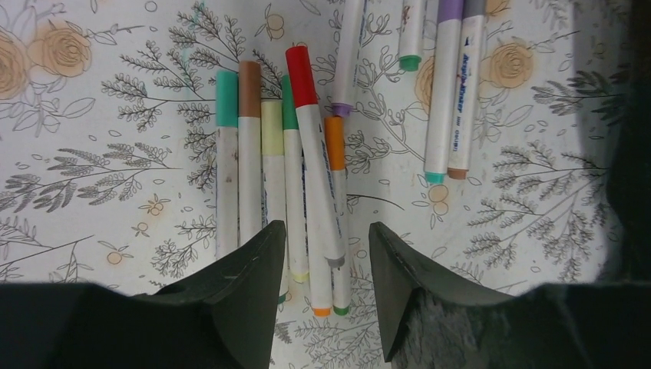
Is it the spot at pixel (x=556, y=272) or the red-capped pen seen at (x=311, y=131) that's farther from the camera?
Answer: the spot at pixel (x=556, y=272)
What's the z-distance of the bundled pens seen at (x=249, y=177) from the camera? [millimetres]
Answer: 190 mm
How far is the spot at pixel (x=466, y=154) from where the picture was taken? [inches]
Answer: 7.7 in
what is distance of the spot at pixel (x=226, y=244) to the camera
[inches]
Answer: 7.7 in
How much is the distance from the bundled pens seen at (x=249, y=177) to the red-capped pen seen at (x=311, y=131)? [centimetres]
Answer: 4.4 cm
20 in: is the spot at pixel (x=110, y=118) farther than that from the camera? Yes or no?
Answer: no
